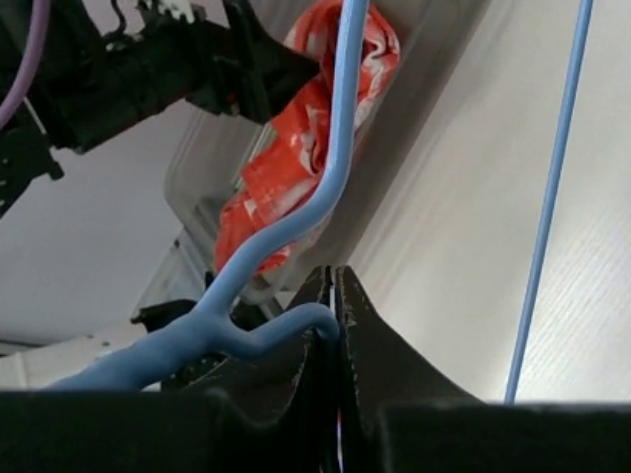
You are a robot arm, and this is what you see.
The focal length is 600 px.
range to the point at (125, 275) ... 0.90 m
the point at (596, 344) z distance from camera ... 0.41 m
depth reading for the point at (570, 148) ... 0.46 m
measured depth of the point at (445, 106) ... 0.57 m
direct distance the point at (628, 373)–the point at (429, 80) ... 0.32 m
